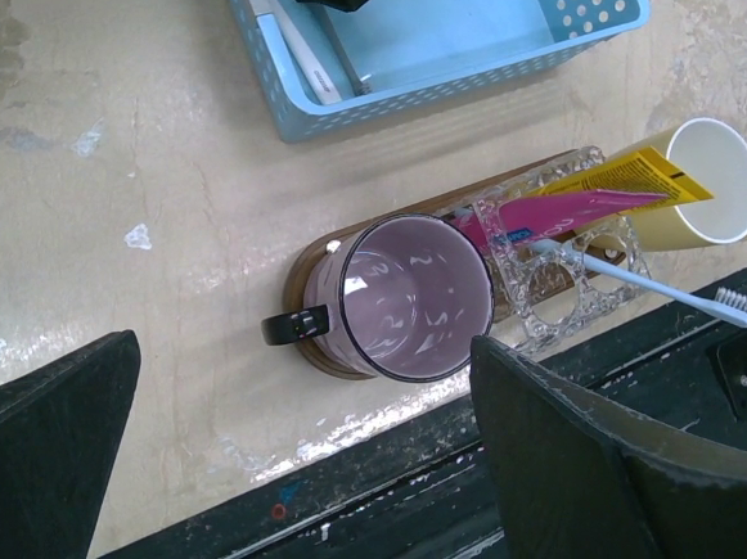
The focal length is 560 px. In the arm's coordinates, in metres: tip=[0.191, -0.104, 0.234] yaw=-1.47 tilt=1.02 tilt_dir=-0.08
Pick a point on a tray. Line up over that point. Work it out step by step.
Tray: pixel (296, 287)
Spot straight below the gripper: (216, 342)
Offset right in the image ≈ 0.047 m
Offset up in the image ≈ 0.036 m
Image right, in the arm's axes = (cos(yaw), sin(yaw)) = (cos(-1.47), sin(-1.47)) = (0.101, -0.995)
Image up, in the arm's axes = (-sin(yaw), cos(yaw)) = (0.995, 0.101)
Move = offset right · image right + offset up · image up = 0.047 · (0.101, -0.995) + 0.036 · (0.995, 0.101) = (0.041, -0.043) m
Target = tip + move = (0.191, -0.104) + (0.041, -0.043) = (0.232, -0.147) m
Length of the move = √(0.041² + (-0.043)²) = 0.059 m
Lined up before moving (within 0.02 m)? 0.059 ≥ 0.02, so no
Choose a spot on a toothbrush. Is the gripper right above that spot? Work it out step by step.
Toothbrush: pixel (625, 274)
Spot straight below the gripper: (216, 342)
Offset right in the image ≈ 0.228 m
Offset up in the image ≈ 0.042 m
Image right, in the arm's axes = (cos(yaw), sin(yaw)) = (cos(-1.47), sin(-1.47)) = (0.101, -0.995)
Image up, in the arm's axes = (-sin(yaw), cos(yaw)) = (0.995, 0.101)
Move = offset right · image right + offset up · image up = 0.228 · (0.101, -0.995) + 0.042 · (0.995, 0.101) = (0.065, -0.223) m
Target = tip + move = (0.191, -0.104) + (0.065, -0.223) = (0.256, -0.327) m
Length of the move = √(0.065² + (-0.223)²) = 0.232 m
Lined up (within 0.02 m)? 0.232 ≥ 0.02, so no
